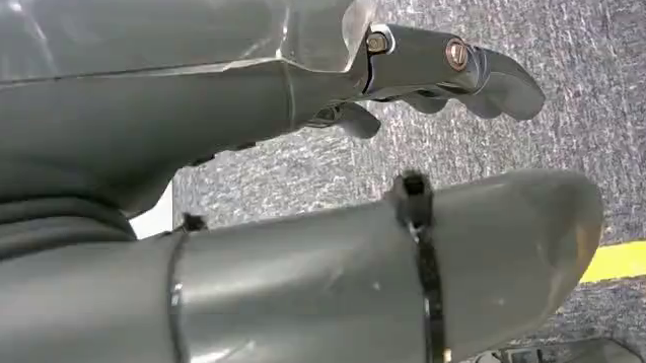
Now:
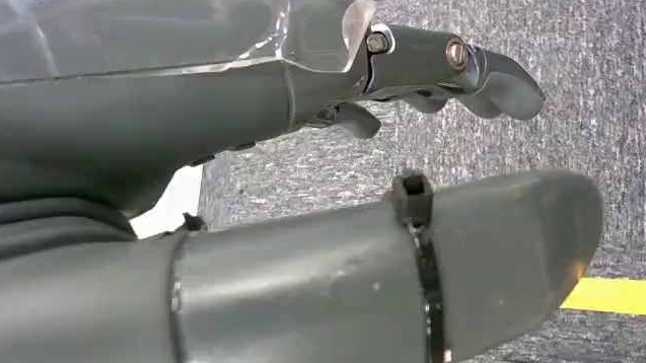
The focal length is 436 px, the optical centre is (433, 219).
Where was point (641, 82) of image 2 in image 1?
[562, 70]
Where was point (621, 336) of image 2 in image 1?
[588, 303]
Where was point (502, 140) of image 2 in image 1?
[449, 145]
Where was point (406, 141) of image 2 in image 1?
[362, 163]
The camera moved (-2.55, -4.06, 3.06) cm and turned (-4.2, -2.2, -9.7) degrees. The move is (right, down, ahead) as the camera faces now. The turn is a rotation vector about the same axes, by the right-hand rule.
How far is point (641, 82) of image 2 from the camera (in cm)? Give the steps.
Match in image 1: (562, 70)
Lens distortion: small
With the camera's turn undone = (562, 70) rotated by (4.2, 2.2, 9.7) degrees = (611, 58)
Shift in x = 611 - 641 = -30 px
Pixels from centre = 611 - 433 = 178 px
Depth = (focal length * move right - pixels from centre * move ahead) / shift = (436 * (-2.55) - 178 * 3.06) / (-30) = (-1111.8 - 544.68) / (-30) = -1656.48 / (-30) = 55.2 cm
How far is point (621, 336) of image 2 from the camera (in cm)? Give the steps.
Match in image 1: (588, 303)
Lens distortion: small
With the camera's turn undone = (588, 303) rotated by (4.2, 2.2, 9.7) degrees = (591, 298)
Shift in y = 298 - 336 = -38 px
Pixels from centre = 298 - 219 = 79 px
Depth = (focal length * move down - pixels from centre * move ahead) / shift = (436 * (-4.06) - 79 * 3.06) / (-38) = (-1770.16 - 241.74) / (-38) = -2011.9 / (-38) = 52.9 cm
